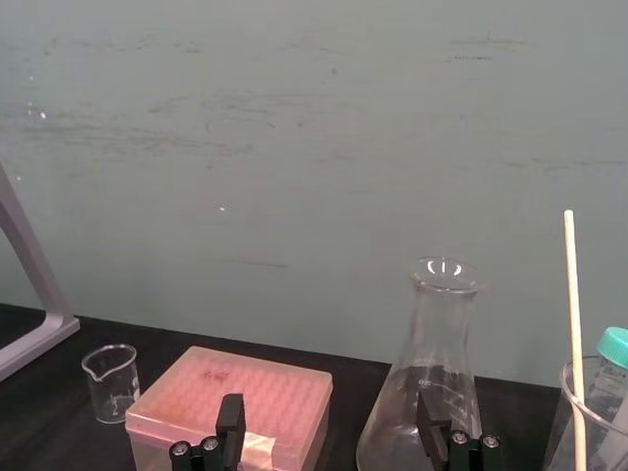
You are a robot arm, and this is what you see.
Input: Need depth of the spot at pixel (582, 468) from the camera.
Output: 22.7cm.
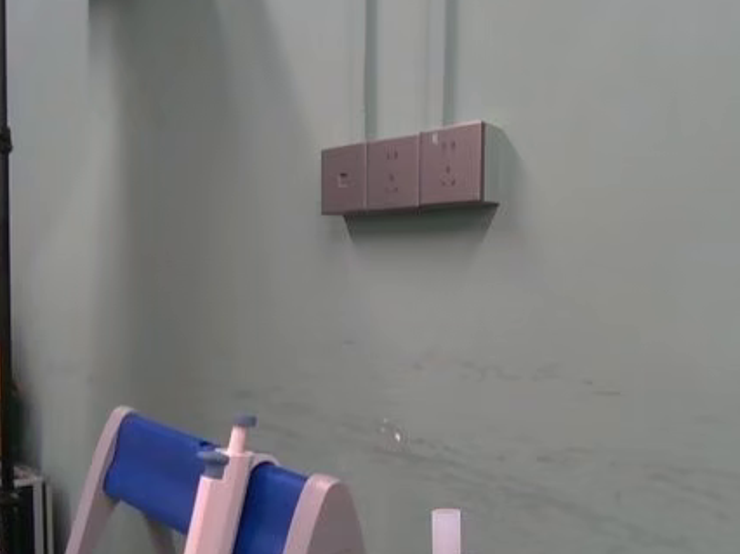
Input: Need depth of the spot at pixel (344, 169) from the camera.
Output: 89.6cm.
